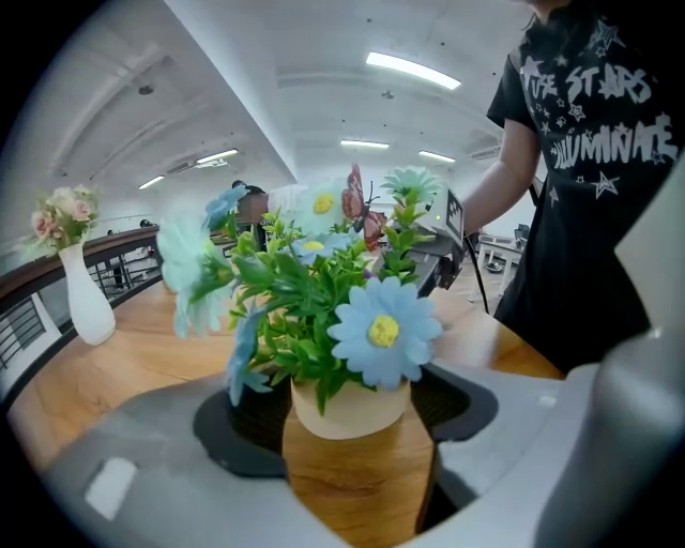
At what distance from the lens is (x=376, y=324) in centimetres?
7.5

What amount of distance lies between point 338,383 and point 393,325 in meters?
0.048

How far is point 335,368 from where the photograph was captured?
8.5 cm

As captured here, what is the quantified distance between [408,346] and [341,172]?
5.187 meters

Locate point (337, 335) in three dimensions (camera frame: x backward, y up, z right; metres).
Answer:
(-0.074, -0.028, -0.004)

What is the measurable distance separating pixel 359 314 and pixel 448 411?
7.7 cm

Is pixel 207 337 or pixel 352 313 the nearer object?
pixel 352 313

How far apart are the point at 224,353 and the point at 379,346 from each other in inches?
8.60

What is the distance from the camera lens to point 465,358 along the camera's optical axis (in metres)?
0.163

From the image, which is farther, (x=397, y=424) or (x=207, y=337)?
(x=207, y=337)

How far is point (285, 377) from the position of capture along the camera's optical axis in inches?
3.33

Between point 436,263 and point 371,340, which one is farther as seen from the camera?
point 436,263

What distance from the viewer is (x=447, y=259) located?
0.600 feet

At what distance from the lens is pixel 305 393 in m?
0.094

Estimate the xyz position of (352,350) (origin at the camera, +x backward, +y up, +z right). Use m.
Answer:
(-0.072, -0.034, 0.003)

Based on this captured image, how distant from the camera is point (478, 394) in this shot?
5.3 cm

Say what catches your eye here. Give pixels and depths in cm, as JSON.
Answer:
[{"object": "cream pot", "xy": [346, 405], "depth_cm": 8.8}]

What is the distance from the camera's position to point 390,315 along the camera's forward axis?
7.6 cm
